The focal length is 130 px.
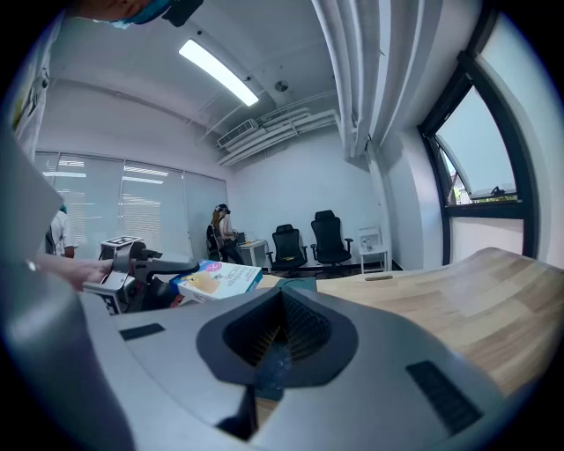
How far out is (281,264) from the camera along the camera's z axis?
6.726 feet

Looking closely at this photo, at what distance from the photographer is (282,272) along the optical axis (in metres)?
2.64

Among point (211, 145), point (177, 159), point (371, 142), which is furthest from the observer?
point (211, 145)

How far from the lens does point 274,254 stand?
2.86 m

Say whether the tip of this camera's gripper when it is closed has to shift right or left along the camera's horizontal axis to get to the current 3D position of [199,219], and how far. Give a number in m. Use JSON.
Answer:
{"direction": "left", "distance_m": 1.692}

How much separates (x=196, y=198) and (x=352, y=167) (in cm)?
310.9

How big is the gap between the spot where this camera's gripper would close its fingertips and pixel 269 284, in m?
0.59

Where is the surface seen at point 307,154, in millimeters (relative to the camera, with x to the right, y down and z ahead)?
(491, -1372, 2505)

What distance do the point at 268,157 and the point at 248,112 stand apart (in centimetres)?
108.6

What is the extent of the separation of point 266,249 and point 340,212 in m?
1.72

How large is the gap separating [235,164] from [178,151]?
148.1 cm

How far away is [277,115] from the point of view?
2.23m

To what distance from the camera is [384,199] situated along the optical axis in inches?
62.34

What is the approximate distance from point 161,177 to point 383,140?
360.2 cm

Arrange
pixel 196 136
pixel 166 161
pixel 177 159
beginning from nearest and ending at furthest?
pixel 166 161 → pixel 177 159 → pixel 196 136

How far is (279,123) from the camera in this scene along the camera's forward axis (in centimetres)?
217.5

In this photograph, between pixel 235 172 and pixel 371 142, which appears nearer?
pixel 371 142

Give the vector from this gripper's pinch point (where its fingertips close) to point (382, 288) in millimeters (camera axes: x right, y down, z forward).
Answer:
(371, 191, 286)

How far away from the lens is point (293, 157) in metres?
2.63

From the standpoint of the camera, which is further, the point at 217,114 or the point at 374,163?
the point at 217,114

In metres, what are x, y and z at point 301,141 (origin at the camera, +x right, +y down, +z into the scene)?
(0.400, -1.711, 2.549)

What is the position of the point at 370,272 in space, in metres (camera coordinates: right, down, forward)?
(1.439, 0.830, 1.877)

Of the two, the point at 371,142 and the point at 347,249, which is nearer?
the point at 371,142

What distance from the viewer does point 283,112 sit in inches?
84.90

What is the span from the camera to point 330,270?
7.355 ft

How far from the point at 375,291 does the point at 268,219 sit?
2.58 metres

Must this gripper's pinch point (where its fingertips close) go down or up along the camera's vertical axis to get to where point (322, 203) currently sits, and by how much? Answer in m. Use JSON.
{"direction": "up", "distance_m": 0.393}
